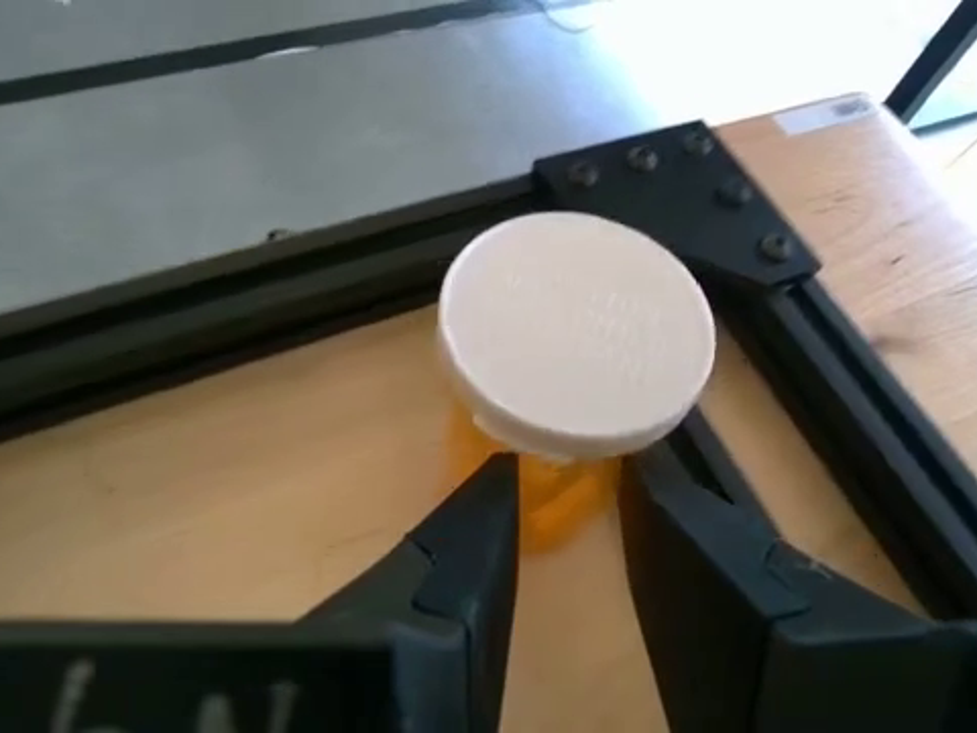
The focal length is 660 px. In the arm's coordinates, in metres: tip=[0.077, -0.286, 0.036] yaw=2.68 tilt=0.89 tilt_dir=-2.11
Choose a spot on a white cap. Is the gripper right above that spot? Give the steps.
White cap: pixel (577, 332)
Where the gripper would land: (576, 474)
Offset right in the picture ≈ -0.003 m
Offset up in the picture ≈ 0.017 m
Picture right, in the arm's axes = (cos(yaw), sin(yaw)) = (cos(2.68), sin(2.68)) = (-0.895, 0.445)
Picture up, in the arm's axes = (-sin(yaw), cos(yaw)) = (-0.445, -0.895)
Move = offset right * picture right + offset up * picture up = -0.003 * (-0.895, 0.445) + 0.017 * (-0.445, -0.895) = (-0.005, -0.017) m
New position = tip + move = (0.077, -0.286) + (-0.005, -0.017) = (0.072, -0.303) m
Length of the move = sqrt((-0.005)^2 + (-0.017)^2) = 0.018 m
Lined up (within 0.02 m)? 0.018 < 0.02, so yes
